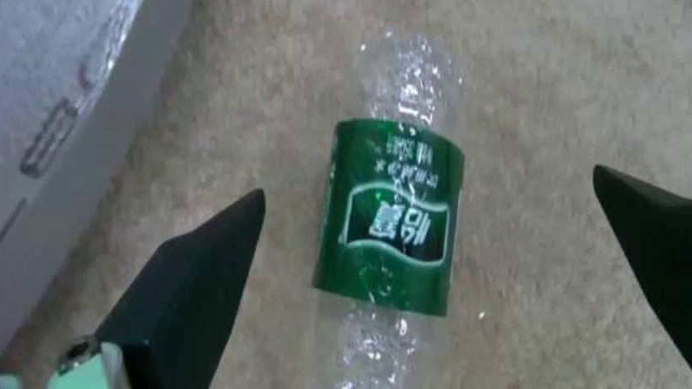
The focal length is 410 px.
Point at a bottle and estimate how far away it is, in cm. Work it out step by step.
Location: (377, 330)
Opposite edges: (322, 236), (451, 250)
Size in pixels = sqrt((451 - 322)^2 + (250 - 236)^2) = 130 px
Physical size: about 5.1 cm
Distance = focal length * physical size / size in pixels = 410 * 5.1 / 130 = 16.1 cm
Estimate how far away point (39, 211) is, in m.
0.136
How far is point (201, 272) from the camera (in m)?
0.087
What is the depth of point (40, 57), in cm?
12.2
